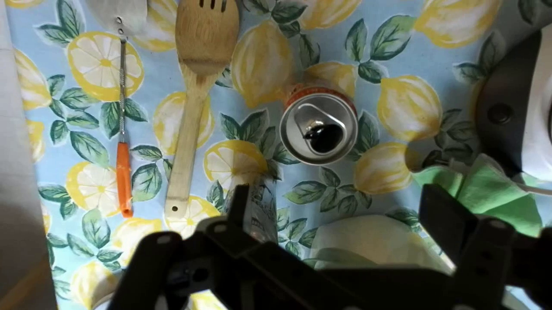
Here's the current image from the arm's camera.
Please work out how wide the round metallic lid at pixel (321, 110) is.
5.5 centimetres
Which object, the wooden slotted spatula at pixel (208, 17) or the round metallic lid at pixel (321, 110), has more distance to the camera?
The wooden slotted spatula
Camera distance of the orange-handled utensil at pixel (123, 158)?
37.5 centimetres
